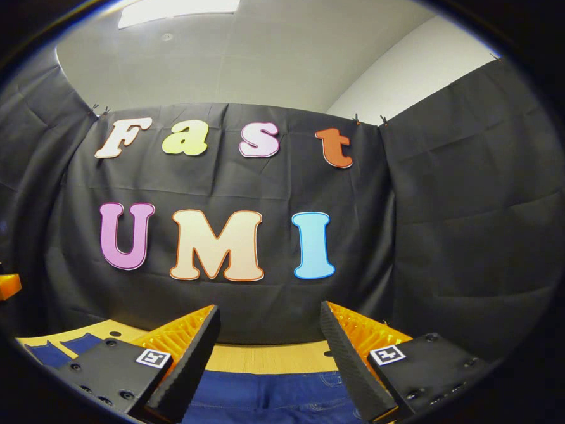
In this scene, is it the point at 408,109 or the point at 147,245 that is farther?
the point at 408,109

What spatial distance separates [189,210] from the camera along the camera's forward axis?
0.79 metres

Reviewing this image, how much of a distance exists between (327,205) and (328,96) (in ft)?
8.64

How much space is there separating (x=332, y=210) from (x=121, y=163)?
1.12 meters

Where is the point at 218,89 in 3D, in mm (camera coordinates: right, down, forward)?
(-910, -2050, 2364)

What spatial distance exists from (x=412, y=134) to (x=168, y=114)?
1.44 meters

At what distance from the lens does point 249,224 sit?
0.83 metres

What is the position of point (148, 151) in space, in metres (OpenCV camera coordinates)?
(-0.690, -0.365, 0.843)

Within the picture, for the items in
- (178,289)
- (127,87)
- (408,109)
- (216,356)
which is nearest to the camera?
(216,356)

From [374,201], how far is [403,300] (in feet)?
2.07

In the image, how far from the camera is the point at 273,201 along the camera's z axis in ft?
2.94

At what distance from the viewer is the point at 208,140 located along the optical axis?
93.3 centimetres

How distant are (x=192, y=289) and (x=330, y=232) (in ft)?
2.17

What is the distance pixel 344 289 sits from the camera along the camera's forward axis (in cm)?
85.6

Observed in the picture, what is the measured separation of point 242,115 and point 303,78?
6.547 feet

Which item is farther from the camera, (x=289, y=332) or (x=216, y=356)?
(x=289, y=332)

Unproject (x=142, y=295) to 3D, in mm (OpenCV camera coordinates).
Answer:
(-584, 400, 637)

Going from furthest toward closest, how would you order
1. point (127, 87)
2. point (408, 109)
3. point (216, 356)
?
1. point (127, 87)
2. point (408, 109)
3. point (216, 356)

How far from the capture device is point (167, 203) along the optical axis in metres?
0.78

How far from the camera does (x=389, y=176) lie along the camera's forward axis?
3.559 ft

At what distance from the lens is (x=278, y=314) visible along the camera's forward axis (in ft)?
2.46

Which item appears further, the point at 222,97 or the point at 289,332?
the point at 222,97

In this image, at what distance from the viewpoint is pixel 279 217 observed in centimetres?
87.6
